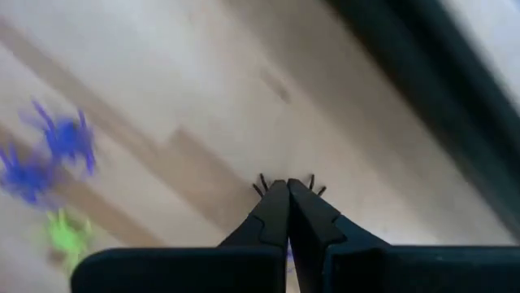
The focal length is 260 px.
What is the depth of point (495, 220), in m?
0.109
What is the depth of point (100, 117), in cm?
10.2
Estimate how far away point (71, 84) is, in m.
0.098
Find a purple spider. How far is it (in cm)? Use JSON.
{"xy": [67, 133], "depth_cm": 10.6}
